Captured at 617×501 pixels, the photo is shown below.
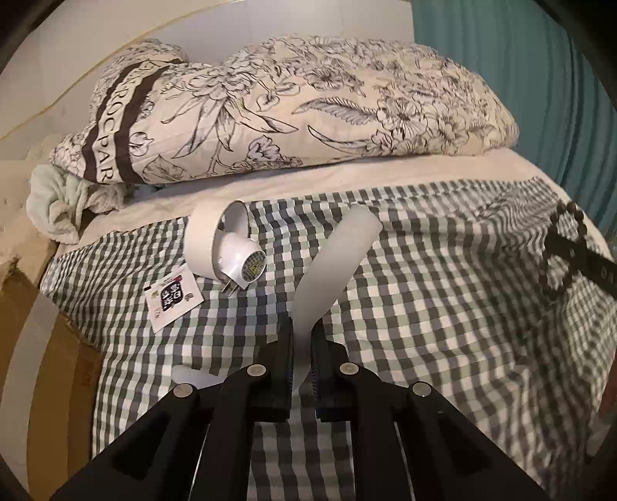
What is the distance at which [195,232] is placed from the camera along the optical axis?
0.192 metres

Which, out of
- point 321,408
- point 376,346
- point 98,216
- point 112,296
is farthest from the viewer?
point 98,216

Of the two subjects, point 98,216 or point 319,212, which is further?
point 98,216

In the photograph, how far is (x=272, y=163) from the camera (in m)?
0.329

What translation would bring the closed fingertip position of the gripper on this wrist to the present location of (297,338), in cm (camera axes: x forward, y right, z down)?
(-1.7, -0.1, 0.2)

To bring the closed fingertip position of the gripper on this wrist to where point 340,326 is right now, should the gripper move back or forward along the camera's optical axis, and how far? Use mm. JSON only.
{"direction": "forward", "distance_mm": 53}

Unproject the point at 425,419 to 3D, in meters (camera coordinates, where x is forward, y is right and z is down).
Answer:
(0.051, 0.037, 0.045)

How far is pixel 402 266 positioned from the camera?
0.213 metres

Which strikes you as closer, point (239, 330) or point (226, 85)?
point (239, 330)

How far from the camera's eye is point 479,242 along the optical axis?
7.80 inches

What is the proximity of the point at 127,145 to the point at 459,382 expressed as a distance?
508 mm

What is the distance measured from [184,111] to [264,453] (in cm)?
41.1

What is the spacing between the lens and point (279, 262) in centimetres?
23.8

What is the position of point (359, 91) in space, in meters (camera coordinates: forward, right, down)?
(0.290, 0.094, -0.271)

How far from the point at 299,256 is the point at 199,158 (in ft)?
0.724

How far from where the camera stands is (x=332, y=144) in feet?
1.060

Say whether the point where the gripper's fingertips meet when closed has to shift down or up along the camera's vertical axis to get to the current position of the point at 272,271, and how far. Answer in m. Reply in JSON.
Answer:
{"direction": "up", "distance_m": 0.028}

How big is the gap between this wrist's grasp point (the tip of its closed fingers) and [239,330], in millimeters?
81

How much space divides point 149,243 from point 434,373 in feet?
1.198

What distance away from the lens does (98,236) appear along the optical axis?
380 millimetres

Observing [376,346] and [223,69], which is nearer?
[376,346]

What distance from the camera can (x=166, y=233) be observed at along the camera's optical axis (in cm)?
29.5

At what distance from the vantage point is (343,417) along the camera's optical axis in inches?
2.58

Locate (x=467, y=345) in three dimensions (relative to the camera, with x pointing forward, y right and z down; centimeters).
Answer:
(15.2, 13.9, 6.7)

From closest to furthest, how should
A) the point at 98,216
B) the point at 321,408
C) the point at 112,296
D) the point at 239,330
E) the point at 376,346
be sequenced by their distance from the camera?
the point at 321,408, the point at 376,346, the point at 239,330, the point at 112,296, the point at 98,216

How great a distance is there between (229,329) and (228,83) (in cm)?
34.4
